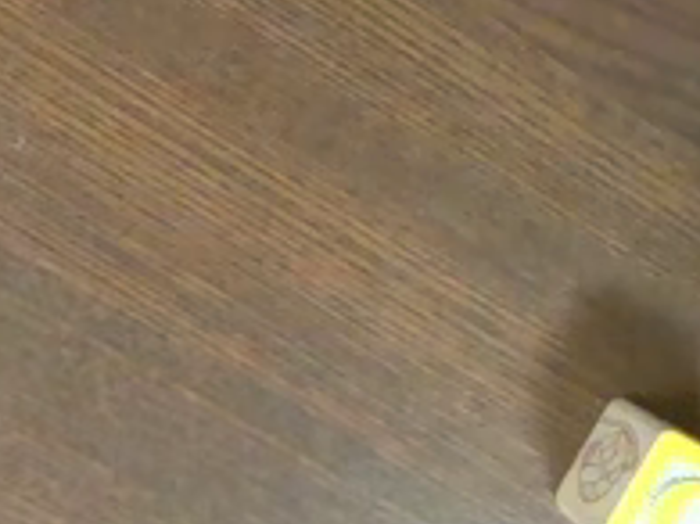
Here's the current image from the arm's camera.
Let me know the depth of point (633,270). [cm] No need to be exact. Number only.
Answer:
28
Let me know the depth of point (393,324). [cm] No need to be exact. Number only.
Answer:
28
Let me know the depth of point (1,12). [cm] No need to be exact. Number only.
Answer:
25
